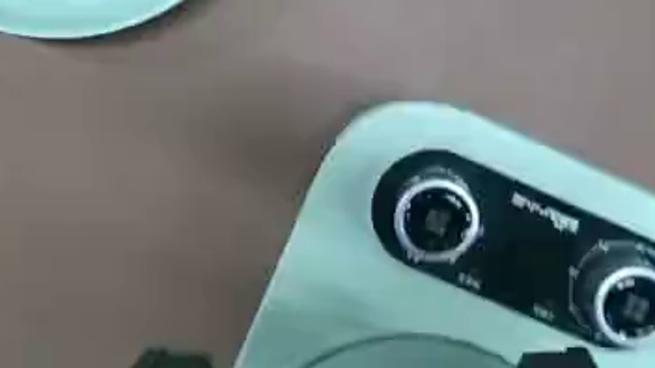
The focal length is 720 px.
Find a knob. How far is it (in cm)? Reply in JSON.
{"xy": [627, 284], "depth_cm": 28.4}
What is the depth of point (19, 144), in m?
0.346
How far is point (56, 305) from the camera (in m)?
0.355
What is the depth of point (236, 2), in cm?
34.1
